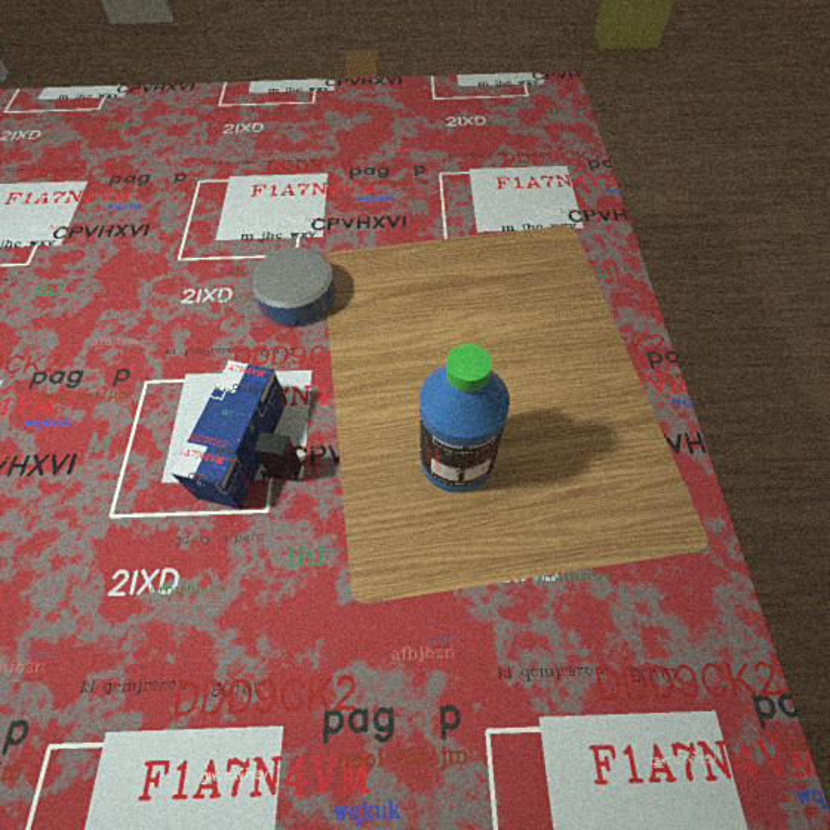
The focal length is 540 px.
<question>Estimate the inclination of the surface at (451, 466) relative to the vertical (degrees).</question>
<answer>0</answer>
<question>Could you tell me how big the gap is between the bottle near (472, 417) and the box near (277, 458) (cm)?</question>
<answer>10.6</answer>
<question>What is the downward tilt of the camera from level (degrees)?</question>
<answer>60</answer>
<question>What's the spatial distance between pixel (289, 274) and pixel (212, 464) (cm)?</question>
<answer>22.5</answer>
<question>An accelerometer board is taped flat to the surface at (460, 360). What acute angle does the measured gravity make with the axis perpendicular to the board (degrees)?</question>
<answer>0</answer>
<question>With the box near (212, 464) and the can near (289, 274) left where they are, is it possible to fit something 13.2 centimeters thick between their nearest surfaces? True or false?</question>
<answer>false</answer>
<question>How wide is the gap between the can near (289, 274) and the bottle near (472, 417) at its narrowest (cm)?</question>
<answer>17.9</answer>
